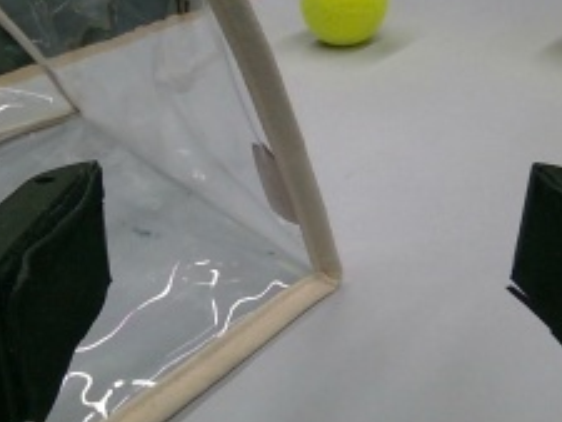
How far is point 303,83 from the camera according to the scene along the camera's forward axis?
1.222 feet

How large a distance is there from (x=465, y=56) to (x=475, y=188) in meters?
0.179

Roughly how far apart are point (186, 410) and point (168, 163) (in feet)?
0.495

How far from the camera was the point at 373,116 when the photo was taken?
323 millimetres

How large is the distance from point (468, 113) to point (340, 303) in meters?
0.171

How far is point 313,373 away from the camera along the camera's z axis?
0.176 metres

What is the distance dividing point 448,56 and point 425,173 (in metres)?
0.165

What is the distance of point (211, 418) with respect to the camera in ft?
0.543

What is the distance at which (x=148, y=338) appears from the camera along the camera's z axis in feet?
0.636

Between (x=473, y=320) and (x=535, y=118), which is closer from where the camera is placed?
(x=473, y=320)

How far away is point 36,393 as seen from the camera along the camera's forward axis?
75mm

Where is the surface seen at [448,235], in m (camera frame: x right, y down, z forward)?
(0.070, 0.010, 0.227)

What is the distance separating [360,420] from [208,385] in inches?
1.90

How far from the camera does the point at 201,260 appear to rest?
0.226m

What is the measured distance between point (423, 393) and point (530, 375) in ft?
0.112

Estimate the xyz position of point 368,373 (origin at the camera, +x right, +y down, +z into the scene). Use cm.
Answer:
(2.8, 5.2, 17.5)

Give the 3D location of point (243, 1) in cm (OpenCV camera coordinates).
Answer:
(-0.7, -4.1, 10.3)

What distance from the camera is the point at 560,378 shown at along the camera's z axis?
168mm

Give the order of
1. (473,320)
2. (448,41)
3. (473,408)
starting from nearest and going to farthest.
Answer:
(473,408), (473,320), (448,41)

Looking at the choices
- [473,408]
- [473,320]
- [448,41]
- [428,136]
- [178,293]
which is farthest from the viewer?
[448,41]

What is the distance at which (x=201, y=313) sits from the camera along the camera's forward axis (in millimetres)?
202

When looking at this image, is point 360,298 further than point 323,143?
No

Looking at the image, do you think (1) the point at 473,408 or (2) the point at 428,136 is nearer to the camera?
(1) the point at 473,408
